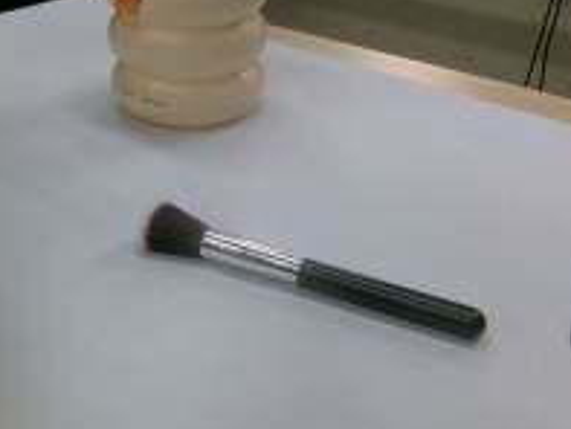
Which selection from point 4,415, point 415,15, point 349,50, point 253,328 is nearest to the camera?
point 4,415

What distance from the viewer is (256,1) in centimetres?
36.9

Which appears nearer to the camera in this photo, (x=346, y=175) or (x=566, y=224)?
(x=566, y=224)

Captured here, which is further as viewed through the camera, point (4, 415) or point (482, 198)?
point (482, 198)

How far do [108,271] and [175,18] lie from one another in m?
0.158

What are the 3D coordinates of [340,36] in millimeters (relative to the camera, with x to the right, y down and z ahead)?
(143, -480, 1700)

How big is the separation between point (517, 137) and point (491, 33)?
1.198 m

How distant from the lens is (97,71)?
0.473m

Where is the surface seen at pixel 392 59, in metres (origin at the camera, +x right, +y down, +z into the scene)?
(0.097, -0.144, 0.592)

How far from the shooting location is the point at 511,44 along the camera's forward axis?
1.490 m

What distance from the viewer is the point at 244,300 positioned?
262 mm

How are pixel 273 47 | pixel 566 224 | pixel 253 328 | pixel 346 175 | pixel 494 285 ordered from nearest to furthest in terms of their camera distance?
pixel 253 328 < pixel 494 285 < pixel 566 224 < pixel 346 175 < pixel 273 47

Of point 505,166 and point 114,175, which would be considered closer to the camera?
point 114,175

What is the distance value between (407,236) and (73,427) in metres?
0.176

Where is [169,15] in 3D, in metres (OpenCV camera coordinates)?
(-0.066, -0.113, 0.348)

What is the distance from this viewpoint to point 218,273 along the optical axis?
0.276 metres

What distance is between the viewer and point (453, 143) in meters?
0.395

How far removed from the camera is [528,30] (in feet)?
4.768

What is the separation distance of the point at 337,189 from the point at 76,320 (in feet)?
0.514

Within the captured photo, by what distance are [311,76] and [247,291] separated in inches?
10.15

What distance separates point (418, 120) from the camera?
1.388ft

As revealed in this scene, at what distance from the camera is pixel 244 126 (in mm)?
402
